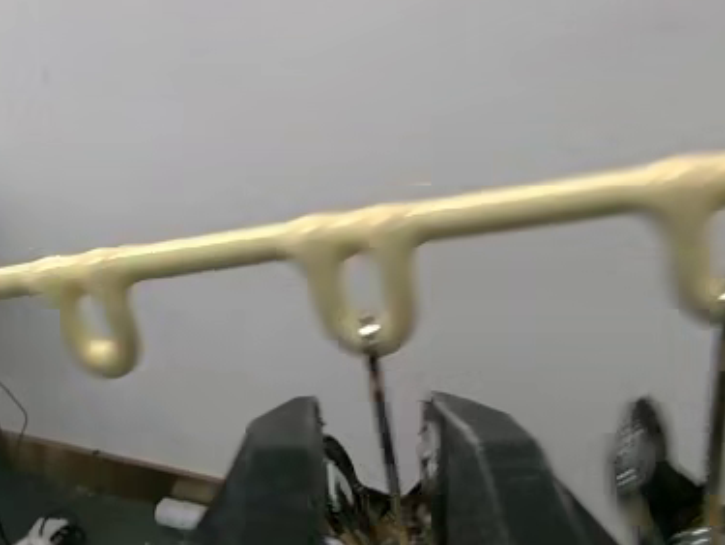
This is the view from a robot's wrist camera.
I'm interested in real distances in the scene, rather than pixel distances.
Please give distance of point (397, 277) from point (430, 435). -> 26 mm
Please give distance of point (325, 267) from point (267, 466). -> 37 mm
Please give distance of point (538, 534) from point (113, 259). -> 80 mm
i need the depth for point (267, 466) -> 79 mm
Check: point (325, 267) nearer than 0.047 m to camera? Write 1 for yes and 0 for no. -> 0
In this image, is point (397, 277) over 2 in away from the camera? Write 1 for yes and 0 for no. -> 1
